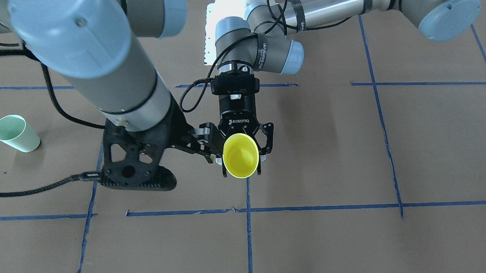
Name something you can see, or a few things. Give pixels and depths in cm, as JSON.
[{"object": "green plastic cup", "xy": [13, 130], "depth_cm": 85.3}]
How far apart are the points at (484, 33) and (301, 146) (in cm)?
80.7
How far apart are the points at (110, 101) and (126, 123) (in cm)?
4.7
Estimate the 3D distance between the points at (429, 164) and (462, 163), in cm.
9.5
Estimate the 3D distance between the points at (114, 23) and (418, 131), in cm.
90.2
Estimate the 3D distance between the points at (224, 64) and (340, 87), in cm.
47.5
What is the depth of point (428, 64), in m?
1.065
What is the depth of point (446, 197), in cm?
87.6
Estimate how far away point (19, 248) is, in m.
0.776
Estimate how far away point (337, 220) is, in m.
0.834
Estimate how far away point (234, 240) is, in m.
0.804
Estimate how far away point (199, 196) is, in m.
0.845
